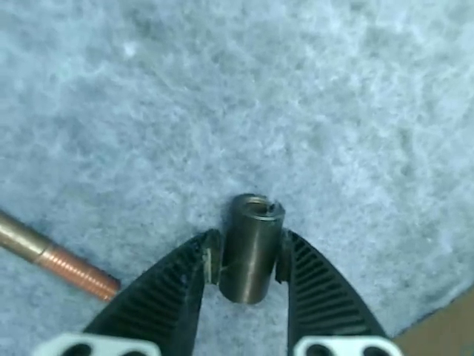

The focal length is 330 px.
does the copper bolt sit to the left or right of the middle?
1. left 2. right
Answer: 1.
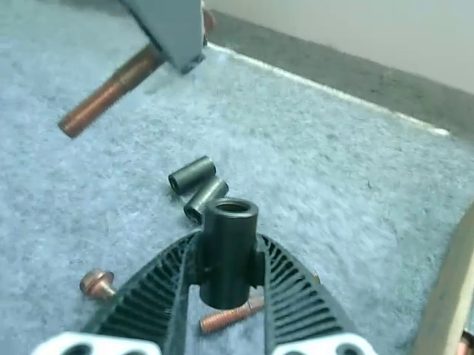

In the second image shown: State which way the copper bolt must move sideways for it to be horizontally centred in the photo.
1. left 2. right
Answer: 2.
